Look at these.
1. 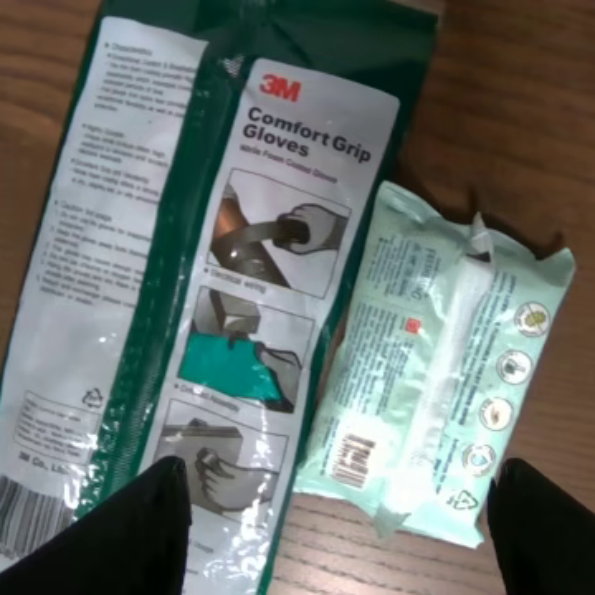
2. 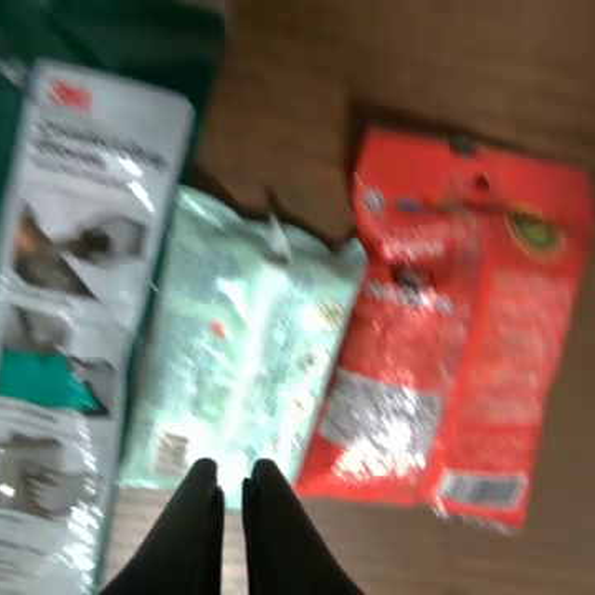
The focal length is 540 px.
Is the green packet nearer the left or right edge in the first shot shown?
right
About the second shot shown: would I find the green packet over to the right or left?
left
